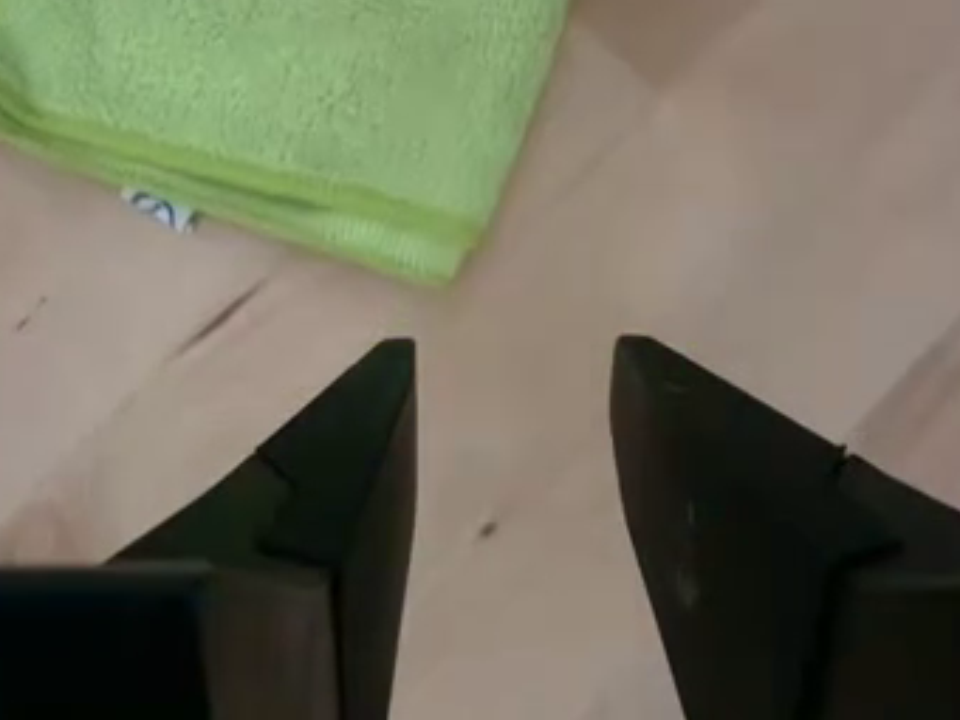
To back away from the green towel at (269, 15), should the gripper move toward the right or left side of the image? Right.
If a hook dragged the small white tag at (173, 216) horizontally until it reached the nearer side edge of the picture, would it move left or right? Left.
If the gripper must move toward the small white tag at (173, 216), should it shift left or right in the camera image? Left.
